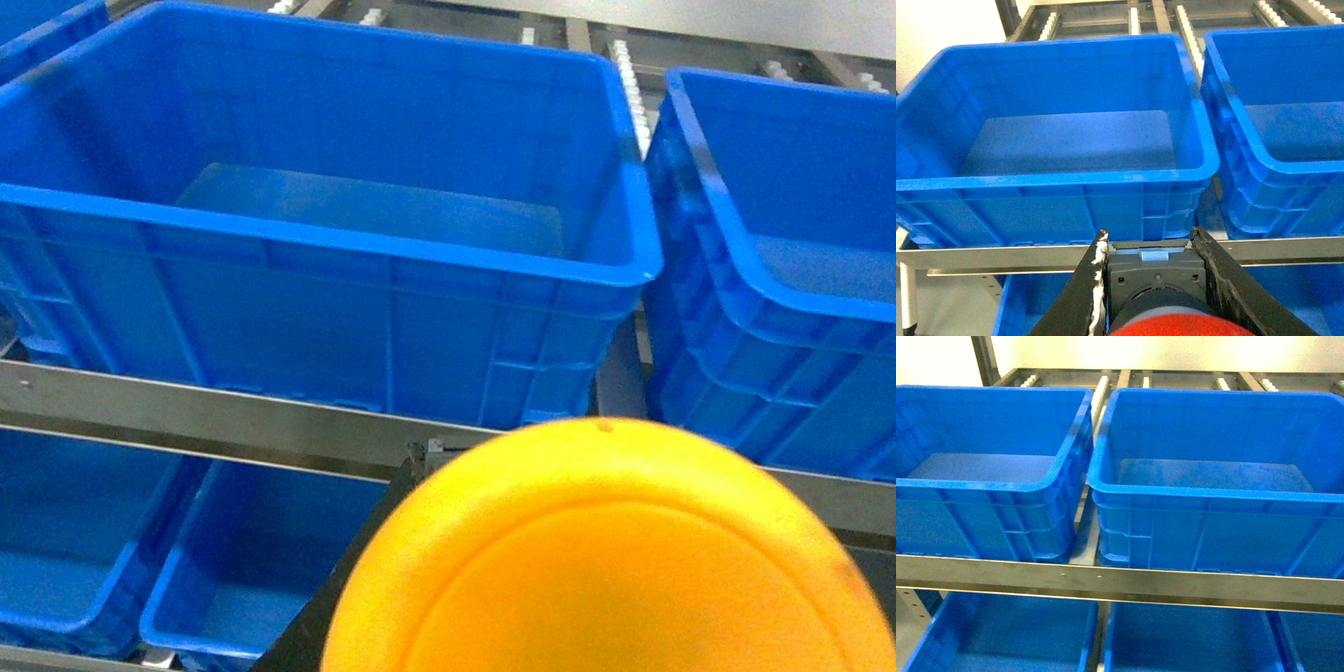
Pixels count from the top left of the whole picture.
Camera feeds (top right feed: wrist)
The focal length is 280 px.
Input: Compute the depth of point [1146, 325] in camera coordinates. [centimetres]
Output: 6.1
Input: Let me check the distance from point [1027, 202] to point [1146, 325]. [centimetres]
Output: 27.7
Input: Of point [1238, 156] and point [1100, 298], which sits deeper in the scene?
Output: point [1238, 156]
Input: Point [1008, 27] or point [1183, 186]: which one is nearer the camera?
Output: point [1183, 186]
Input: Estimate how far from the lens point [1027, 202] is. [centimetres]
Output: 31.4
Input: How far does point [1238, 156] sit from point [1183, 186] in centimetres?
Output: 10.9
